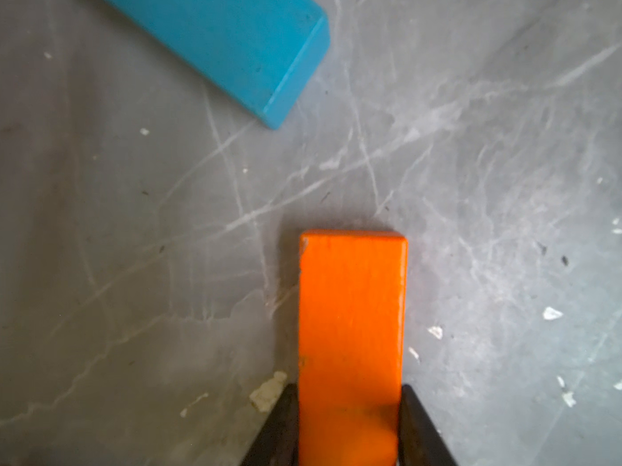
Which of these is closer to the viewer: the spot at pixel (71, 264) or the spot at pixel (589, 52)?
spot at pixel (589, 52)
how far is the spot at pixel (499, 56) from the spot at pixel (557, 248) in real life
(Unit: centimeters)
5.7
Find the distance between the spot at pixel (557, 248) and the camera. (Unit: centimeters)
8.4
